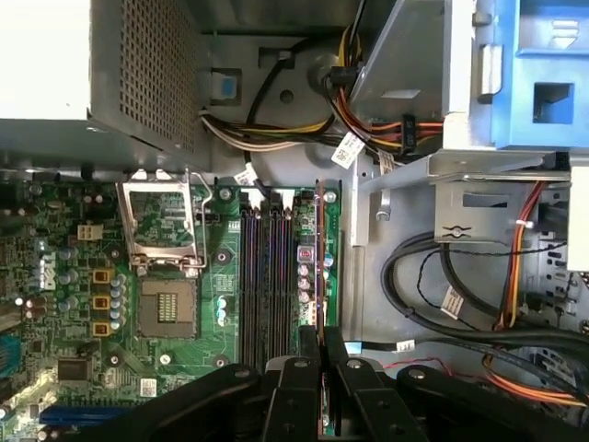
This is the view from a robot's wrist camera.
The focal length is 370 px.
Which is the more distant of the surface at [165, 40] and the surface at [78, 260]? The surface at [78, 260].
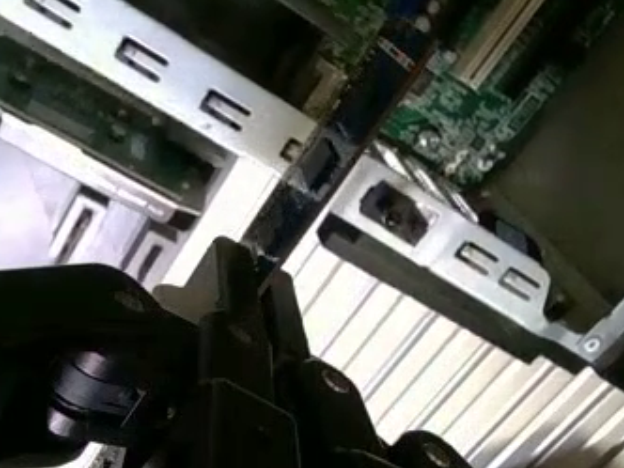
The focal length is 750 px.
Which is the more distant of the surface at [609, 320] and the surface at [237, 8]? The surface at [609, 320].
